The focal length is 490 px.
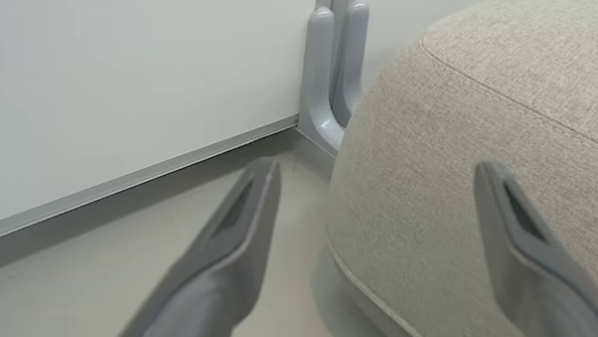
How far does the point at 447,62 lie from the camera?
1.087 feet

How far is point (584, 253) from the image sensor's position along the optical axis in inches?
10.21

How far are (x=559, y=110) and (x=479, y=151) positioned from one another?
55 mm

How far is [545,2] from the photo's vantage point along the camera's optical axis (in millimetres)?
384

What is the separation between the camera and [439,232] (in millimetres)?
330

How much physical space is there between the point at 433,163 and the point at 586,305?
0.263 meters

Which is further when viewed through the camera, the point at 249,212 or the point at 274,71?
the point at 274,71

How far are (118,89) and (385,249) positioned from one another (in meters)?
0.304

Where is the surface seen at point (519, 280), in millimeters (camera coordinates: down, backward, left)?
(19, -77, -36)

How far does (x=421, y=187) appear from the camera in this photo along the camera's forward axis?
334 millimetres

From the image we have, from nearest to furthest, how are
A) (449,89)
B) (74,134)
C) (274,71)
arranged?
(449,89) < (74,134) < (274,71)

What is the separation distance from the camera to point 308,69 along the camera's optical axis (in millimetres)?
644

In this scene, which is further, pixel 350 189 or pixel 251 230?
pixel 350 189

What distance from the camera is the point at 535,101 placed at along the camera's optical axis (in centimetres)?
28.9

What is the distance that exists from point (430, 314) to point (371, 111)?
6.43 inches

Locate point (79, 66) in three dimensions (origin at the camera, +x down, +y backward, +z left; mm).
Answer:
(-92, -455, 194)

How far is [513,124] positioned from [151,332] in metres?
0.274

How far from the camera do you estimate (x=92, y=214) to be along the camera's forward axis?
609 millimetres

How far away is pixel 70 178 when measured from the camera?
513 millimetres

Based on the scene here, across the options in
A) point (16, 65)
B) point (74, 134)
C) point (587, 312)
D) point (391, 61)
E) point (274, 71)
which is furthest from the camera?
point (274, 71)

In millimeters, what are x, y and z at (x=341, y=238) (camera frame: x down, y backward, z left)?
(61, -426, -38)

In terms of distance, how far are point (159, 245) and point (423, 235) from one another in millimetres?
346

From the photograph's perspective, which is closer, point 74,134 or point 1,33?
point 1,33
